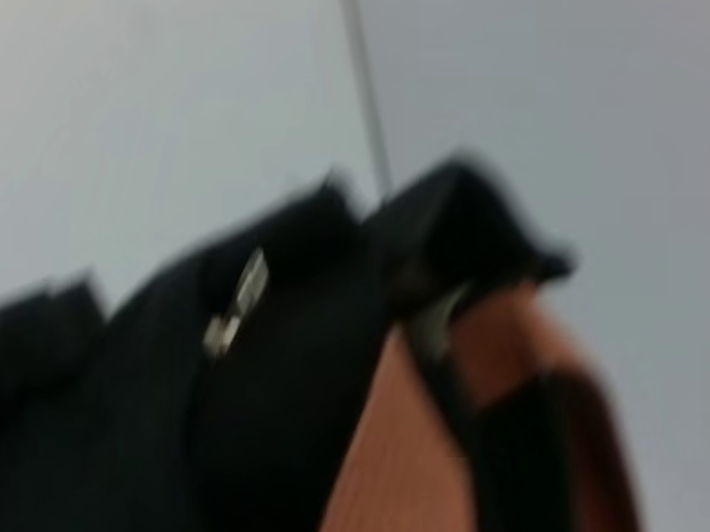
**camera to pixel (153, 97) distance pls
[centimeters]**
77.6 cm

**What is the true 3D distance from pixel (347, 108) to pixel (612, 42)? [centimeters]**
28.2 cm

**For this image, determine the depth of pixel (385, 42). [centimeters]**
78.9 cm

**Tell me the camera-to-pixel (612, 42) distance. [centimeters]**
58.9 cm

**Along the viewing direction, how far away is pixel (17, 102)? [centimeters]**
74.0 cm

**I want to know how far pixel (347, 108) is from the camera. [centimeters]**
83.4 cm

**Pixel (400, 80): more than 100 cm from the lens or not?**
no

